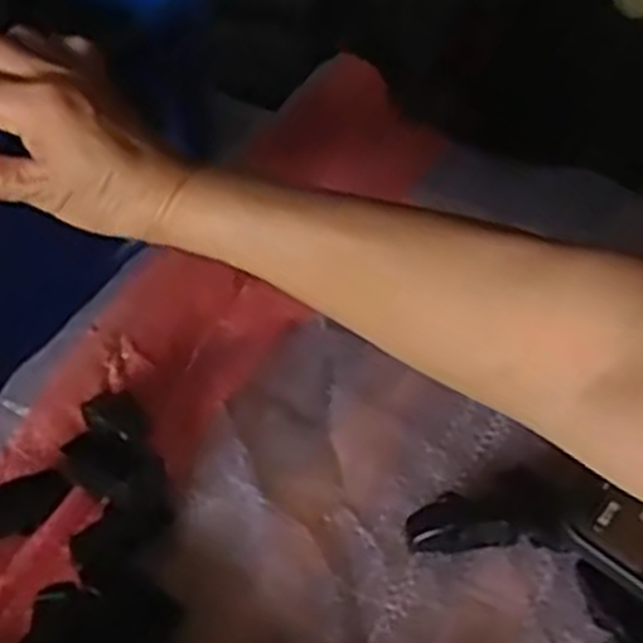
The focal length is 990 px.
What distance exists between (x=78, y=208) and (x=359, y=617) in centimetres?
21.5

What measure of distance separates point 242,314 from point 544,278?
205 millimetres

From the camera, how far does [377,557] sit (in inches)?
16.61

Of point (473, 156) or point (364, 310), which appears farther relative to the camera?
point (473, 156)

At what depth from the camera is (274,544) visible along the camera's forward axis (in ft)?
1.39

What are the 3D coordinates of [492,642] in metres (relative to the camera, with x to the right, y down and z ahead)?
(0.068, 0.128, 0.391)

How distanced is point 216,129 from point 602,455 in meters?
0.37

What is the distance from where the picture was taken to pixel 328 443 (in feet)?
1.53

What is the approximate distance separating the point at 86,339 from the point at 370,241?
0.16m

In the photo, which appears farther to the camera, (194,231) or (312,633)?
(194,231)

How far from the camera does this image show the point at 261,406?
476 mm

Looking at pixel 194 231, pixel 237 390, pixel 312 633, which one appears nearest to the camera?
pixel 312 633

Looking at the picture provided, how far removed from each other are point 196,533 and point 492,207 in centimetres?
29.3

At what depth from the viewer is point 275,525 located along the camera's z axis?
428mm

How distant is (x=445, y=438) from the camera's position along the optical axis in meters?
0.47

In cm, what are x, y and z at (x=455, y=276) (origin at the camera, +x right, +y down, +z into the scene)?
(5.2, -1.7, 37.9)

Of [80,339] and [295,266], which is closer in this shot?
[295,266]

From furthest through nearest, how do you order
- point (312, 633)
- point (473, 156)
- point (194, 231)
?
point (473, 156)
point (194, 231)
point (312, 633)

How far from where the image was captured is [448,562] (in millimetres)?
418

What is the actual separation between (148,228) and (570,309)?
19.4 cm

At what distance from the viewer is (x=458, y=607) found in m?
0.40

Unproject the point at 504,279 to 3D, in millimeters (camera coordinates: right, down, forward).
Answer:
(69, -16, 366)

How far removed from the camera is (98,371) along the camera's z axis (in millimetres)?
486
